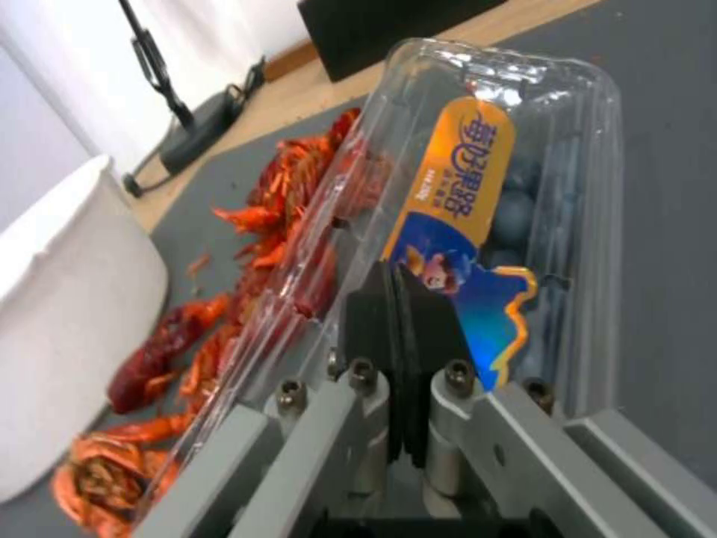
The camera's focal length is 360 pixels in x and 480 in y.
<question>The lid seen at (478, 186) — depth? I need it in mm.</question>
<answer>159mm</answer>
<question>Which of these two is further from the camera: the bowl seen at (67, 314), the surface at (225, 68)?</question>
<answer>the surface at (225, 68)</answer>
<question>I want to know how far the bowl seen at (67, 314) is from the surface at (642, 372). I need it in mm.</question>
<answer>315mm</answer>
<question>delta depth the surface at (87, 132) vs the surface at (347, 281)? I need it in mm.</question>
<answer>712mm</answer>
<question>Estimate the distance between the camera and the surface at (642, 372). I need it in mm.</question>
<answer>121mm</answer>
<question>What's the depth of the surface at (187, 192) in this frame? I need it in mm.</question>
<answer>475mm</answer>
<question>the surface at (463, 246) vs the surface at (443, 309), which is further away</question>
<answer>the surface at (463, 246)</answer>
